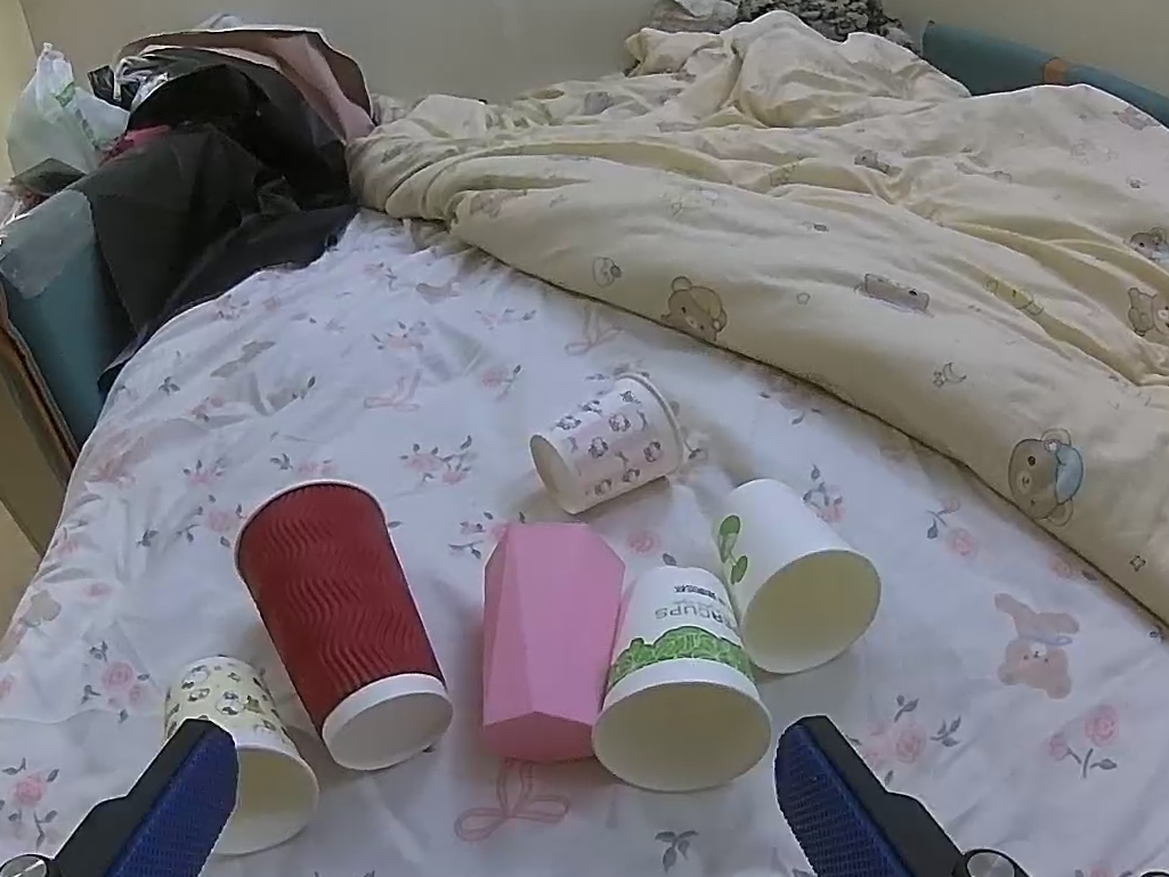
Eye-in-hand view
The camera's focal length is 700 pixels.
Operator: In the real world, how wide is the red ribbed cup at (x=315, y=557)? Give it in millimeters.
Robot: 70
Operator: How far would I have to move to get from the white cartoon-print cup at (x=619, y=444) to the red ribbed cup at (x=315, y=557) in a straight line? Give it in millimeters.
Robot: 182
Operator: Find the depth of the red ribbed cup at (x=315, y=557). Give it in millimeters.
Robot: 330
